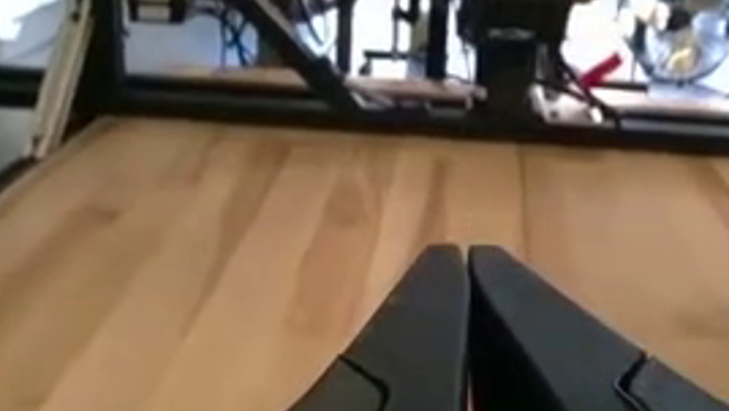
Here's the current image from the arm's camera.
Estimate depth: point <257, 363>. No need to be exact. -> That's 46 cm.
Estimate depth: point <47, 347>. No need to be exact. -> That's 47 cm.
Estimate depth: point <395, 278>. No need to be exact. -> That's 55 cm.
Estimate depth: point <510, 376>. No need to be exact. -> That's 8 cm.
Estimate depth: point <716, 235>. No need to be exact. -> That's 61 cm.
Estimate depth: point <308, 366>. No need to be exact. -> That's 46 cm.
